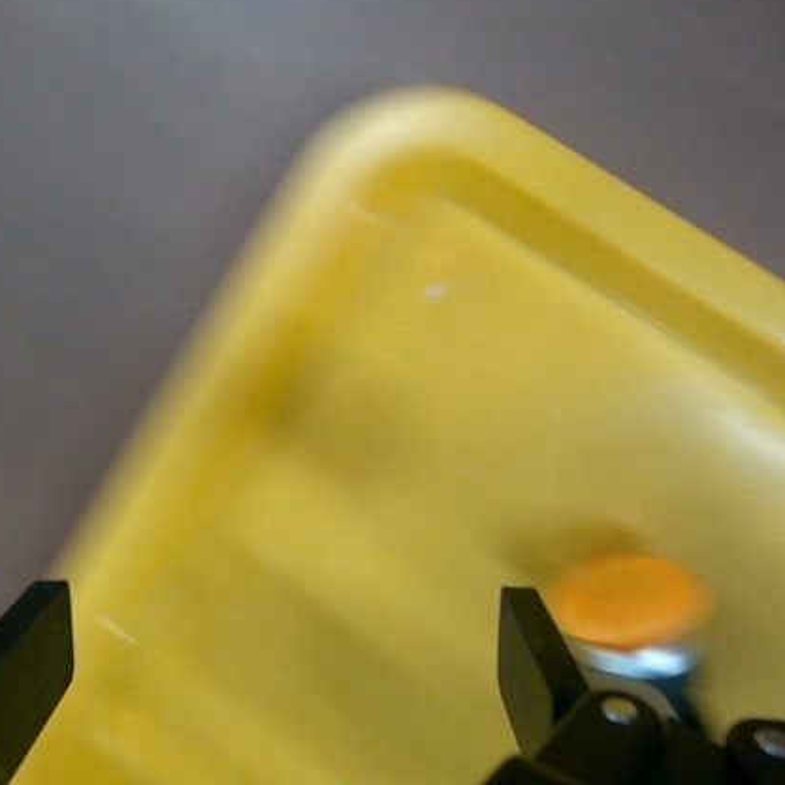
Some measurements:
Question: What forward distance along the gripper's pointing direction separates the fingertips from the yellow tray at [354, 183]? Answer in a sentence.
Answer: For the fingertips to be even with the yellow tray at [354, 183], the arm must advance 34 mm.

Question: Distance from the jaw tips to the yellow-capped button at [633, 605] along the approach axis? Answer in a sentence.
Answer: Looking down the gripper's axis, the fingertips are behind the yellow-capped button at [633, 605] by 22 mm.

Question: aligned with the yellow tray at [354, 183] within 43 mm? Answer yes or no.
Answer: No.

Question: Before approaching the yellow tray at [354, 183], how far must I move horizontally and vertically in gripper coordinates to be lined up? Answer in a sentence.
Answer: In the gripper's own frame, pointing the fingers straight at the yellow tray at [354, 183] calls for a shift of 15 mm right and 96 mm up.

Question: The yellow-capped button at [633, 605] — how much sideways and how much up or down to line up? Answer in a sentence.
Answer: The lateral and vertical move bringing the gripper in line with the yellow-capped button at [633, 605] is 87 mm right and 13 mm down.

